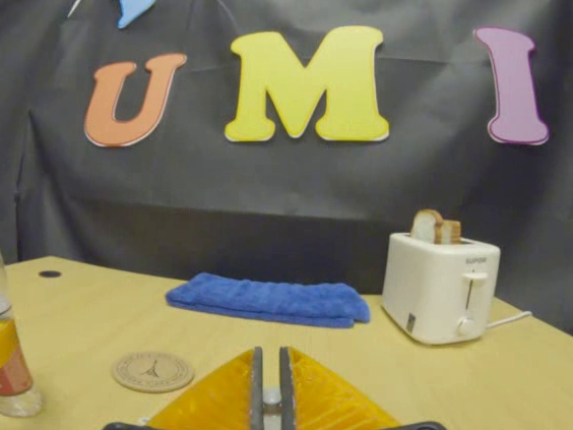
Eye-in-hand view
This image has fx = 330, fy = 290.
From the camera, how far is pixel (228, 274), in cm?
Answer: 76.7 cm
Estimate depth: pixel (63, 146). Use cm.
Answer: 77.5 cm
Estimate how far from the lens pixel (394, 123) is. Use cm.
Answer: 65.5 cm
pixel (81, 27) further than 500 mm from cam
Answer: yes
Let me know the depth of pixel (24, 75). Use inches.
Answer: 29.6 in
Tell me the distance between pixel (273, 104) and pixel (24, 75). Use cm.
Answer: 84.9 cm
